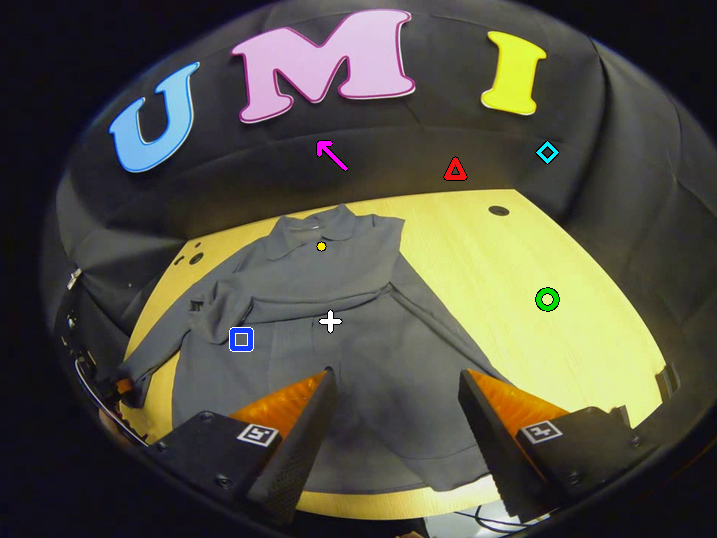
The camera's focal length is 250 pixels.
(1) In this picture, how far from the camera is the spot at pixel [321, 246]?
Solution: 500 mm.
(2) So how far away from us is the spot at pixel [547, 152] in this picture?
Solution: 433 mm.
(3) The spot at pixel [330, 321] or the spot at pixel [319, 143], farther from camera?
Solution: The spot at pixel [319, 143].
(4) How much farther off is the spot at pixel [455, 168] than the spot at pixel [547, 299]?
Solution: 238 mm.
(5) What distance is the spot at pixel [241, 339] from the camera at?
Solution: 342 mm.
